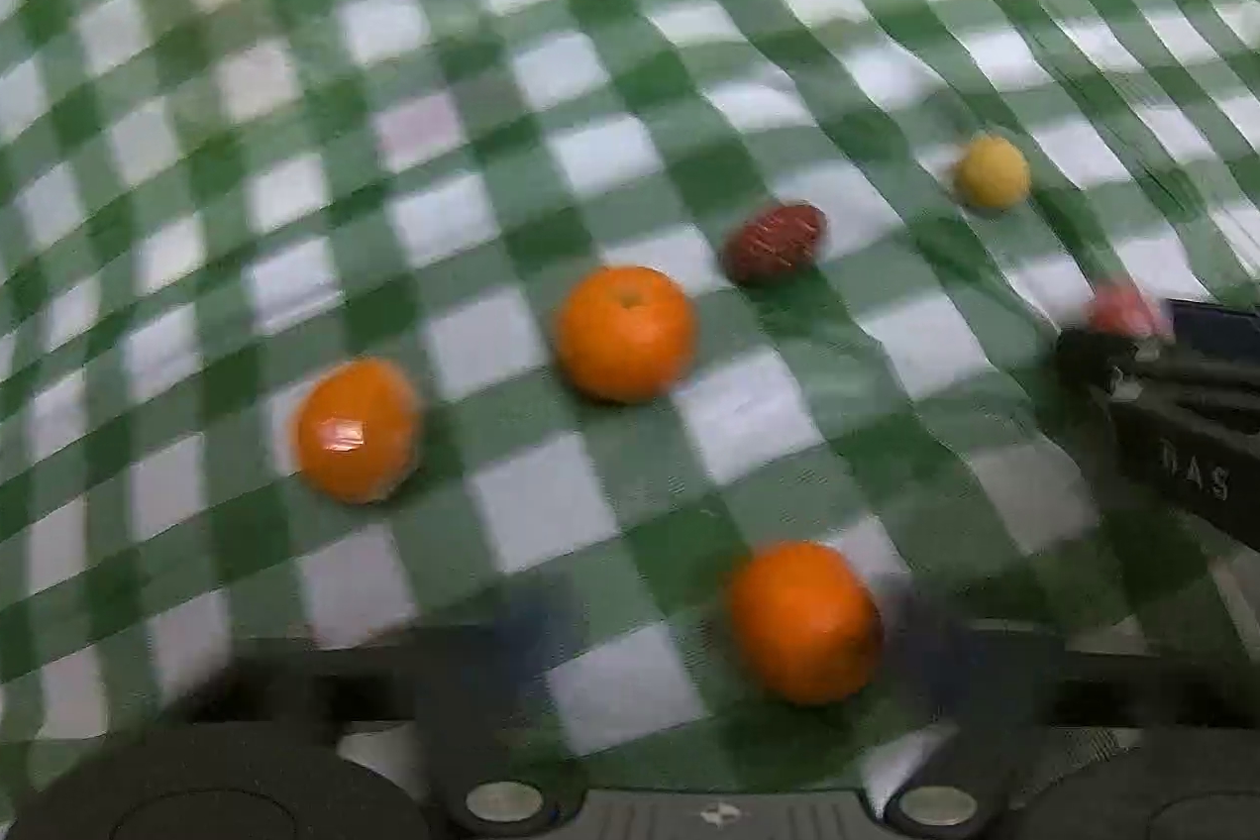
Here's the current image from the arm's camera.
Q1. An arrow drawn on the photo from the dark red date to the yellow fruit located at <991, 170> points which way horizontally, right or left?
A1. right

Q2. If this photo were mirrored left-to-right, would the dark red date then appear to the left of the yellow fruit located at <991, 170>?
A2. no

